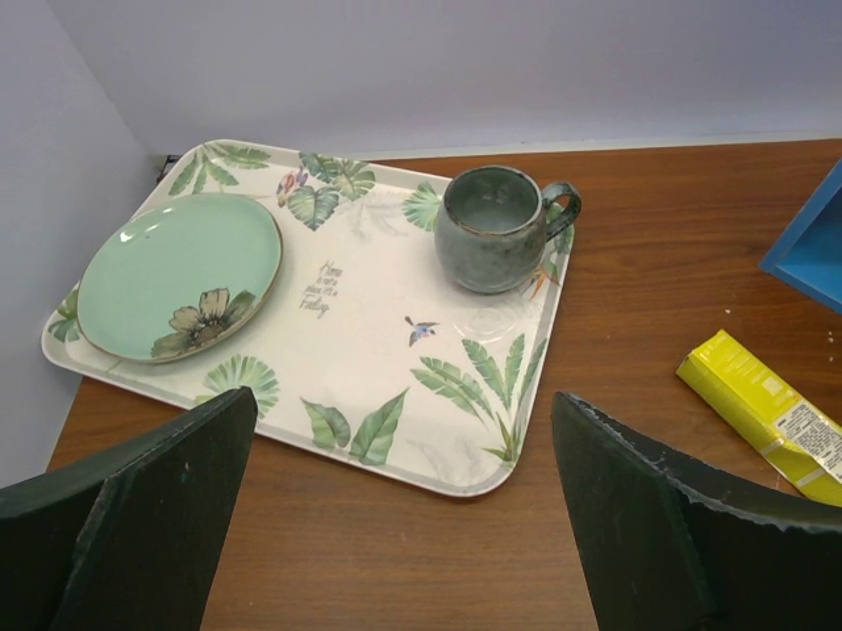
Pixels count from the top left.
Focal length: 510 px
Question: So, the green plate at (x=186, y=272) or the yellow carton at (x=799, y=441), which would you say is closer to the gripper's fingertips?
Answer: yellow carton

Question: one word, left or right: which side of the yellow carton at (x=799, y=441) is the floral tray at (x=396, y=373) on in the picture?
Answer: left

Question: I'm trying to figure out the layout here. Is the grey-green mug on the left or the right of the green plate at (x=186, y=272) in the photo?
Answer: right

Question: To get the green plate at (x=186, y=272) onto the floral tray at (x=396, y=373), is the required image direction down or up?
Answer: down

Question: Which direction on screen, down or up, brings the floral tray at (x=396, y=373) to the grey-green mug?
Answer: up

